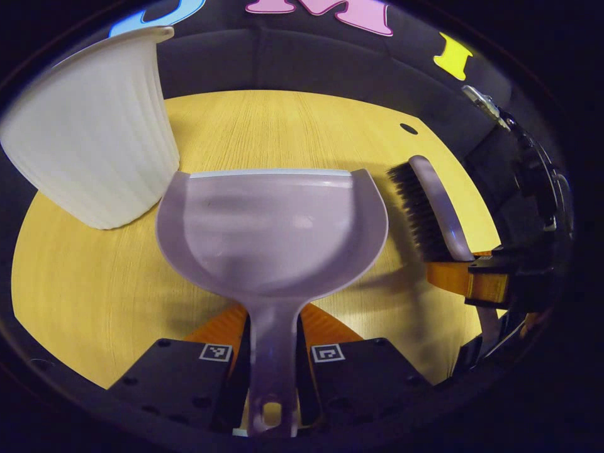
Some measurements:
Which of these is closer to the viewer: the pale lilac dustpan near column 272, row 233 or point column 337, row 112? The pale lilac dustpan near column 272, row 233.
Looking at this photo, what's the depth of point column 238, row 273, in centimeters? Approximately 14.5 centimeters.
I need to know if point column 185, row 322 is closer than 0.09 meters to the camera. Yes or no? No.
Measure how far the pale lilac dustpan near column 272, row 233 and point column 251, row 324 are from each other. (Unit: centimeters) Approximately 8.7 centimeters.
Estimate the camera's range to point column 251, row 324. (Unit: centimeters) Approximately 9.7 centimeters.
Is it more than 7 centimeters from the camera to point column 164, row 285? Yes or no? Yes.
